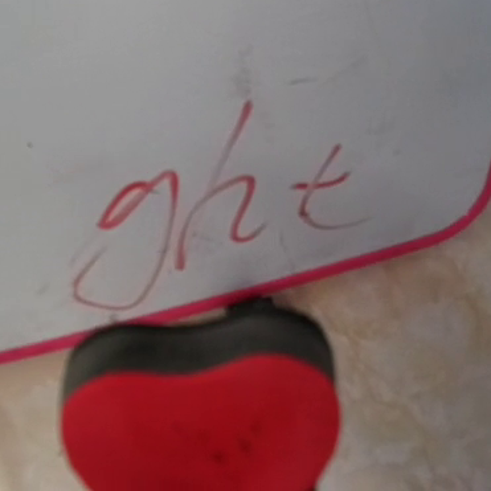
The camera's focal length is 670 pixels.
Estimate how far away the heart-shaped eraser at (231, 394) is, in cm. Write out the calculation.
Actual size ≈ 3.4 cm
Opposite edges: (61, 394), (338, 394)
Apparent size = 338 - 61 = 277 px
Depth = focal length · actual size / apparent size = 670 · 3.4 / 277 = 8.2 cm
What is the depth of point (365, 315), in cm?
26.0
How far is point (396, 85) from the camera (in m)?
0.197
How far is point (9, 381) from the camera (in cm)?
23.6
